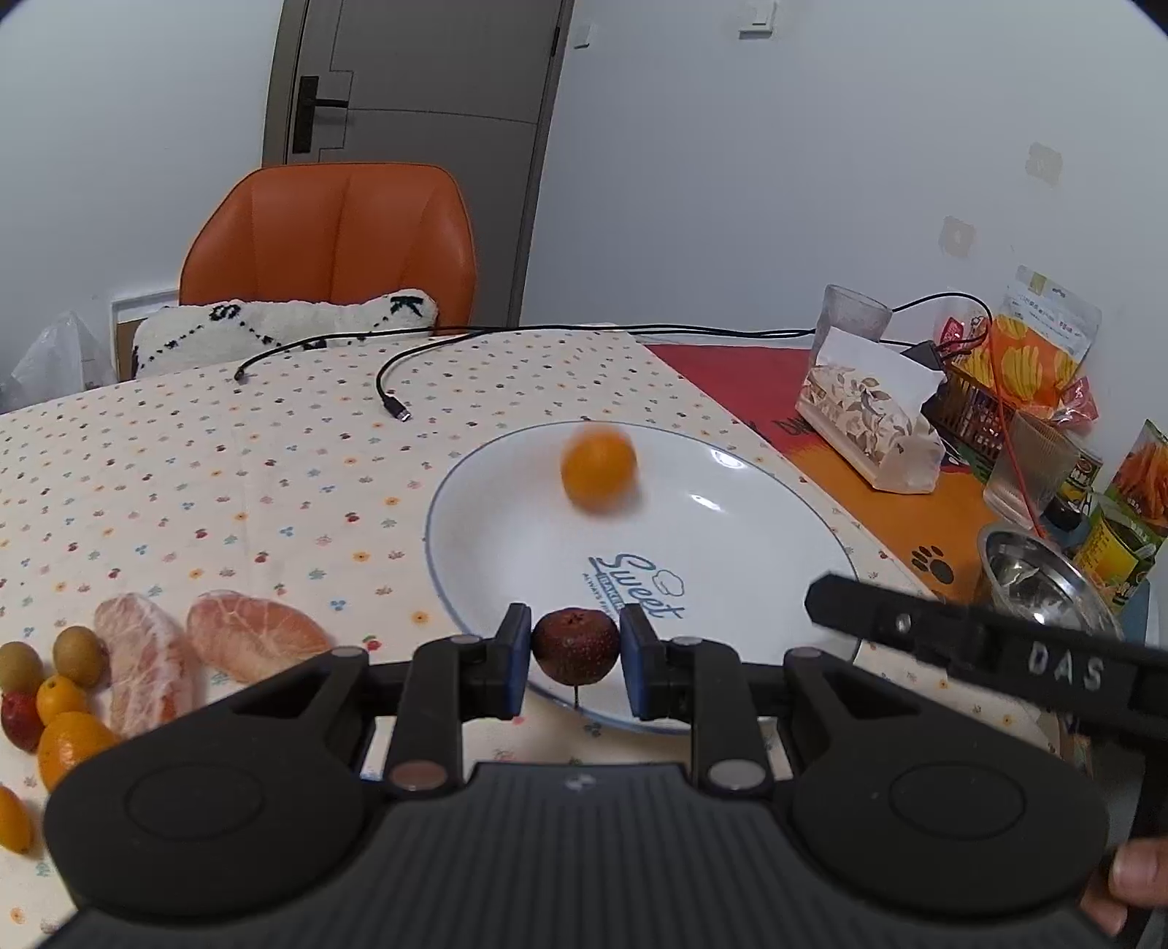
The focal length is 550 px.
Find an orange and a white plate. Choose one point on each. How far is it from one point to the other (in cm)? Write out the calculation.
Orange: at (598, 466), depth: about 28.8 cm
White plate: at (720, 552), depth: about 28.8 cm
Gap across the image: about 8.1 cm
Depth gap = 28.8 - 28.8 = 0.0 cm
Distance = sqrt(gap across the image^2 + depth gap^2) = sqrt(8.1^2 + 0.0^2) = 8.1 cm
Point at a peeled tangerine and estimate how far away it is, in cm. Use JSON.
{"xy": [245, 637], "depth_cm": 17.9}
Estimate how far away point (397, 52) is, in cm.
110.5
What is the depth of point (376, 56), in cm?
108.3
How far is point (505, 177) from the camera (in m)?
1.521
